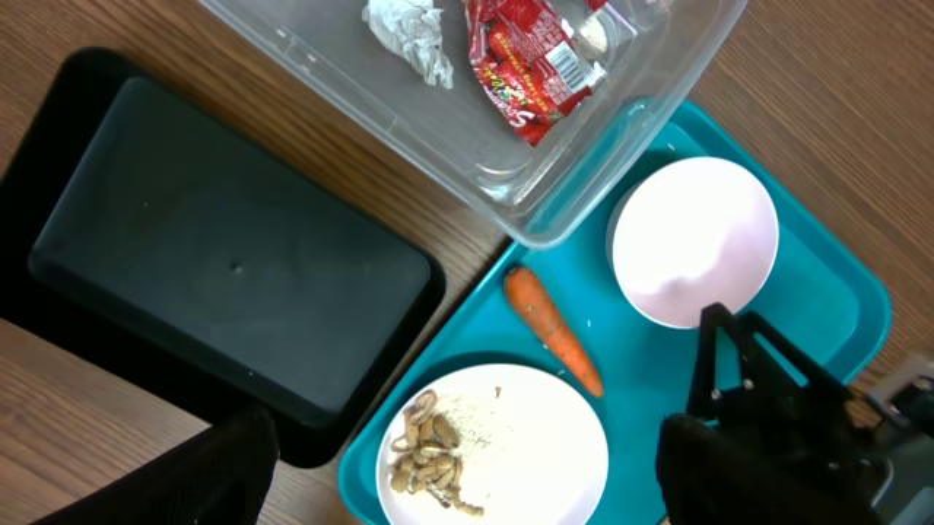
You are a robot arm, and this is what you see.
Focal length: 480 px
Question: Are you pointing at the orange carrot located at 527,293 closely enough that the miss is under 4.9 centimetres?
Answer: no

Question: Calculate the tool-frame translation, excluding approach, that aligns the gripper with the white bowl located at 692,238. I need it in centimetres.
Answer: The alignment correction needed for the white bowl located at 692,238 in the gripper frame is 17.4 centimetres to the right and 7.2 centimetres down.

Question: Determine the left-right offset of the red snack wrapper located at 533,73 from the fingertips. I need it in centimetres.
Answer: Roughly 4.3 centimetres to the right for the red snack wrapper located at 533,73.

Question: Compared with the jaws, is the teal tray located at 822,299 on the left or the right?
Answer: Right!

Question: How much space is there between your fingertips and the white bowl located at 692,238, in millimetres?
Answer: The white bowl located at 692,238 is 328 millimetres away.

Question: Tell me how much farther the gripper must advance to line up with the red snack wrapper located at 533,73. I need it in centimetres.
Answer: 26.6 centimetres more.

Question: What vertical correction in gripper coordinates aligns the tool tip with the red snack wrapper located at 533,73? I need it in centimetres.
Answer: The TCP, moving up or down in the gripper's own frame to center on the red snack wrapper located at 533,73, needs to go 4.7 centimetres up.

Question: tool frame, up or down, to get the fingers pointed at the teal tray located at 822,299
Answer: To aim directly at the teal tray located at 822,299, the end effector must shift, in its own frame, down.

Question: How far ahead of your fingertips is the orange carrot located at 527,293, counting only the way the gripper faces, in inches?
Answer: About 9.0 inches, forward only.

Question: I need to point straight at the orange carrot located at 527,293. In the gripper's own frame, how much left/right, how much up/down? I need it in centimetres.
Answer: The sideways and vertical offset from the gripper's axis to the orange carrot located at 527,293 is 4.2 centimetres to the right and 9.8 centimetres down.

